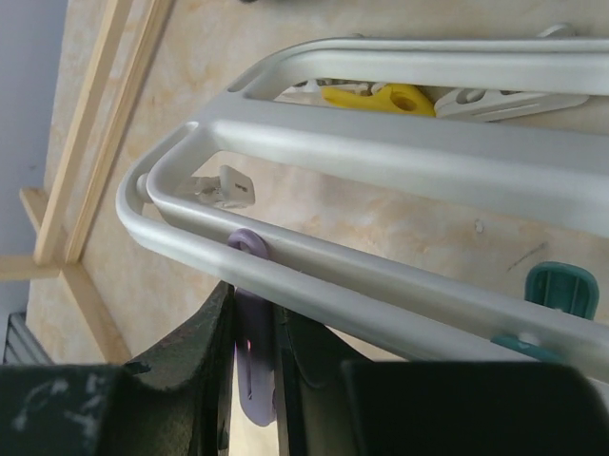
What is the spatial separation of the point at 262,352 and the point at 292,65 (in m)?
0.135

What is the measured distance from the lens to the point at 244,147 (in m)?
0.156

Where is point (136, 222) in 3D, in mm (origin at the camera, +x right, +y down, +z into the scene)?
(-55, -2, 130)

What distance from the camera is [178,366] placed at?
7.2cm

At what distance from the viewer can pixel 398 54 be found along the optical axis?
0.175m

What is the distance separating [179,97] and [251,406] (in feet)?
0.849

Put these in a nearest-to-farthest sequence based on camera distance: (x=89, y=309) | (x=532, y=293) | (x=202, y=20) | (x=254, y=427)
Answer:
(x=532, y=293) < (x=254, y=427) < (x=202, y=20) < (x=89, y=309)

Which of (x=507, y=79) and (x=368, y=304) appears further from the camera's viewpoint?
(x=507, y=79)

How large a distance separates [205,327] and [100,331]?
323mm

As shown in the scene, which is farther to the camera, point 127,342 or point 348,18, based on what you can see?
point 127,342

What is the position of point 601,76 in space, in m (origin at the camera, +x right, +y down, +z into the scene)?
(0.093, -0.048, 0.137)

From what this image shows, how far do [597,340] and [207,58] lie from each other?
285mm

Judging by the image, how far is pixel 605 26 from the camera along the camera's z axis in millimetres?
162

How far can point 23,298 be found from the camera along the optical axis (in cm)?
54.7

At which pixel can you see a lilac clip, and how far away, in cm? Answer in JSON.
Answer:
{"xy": [253, 374], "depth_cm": 12.2}

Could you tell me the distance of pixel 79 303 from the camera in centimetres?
37.8

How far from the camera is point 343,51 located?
18.9 cm

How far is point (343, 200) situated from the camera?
0.746 feet
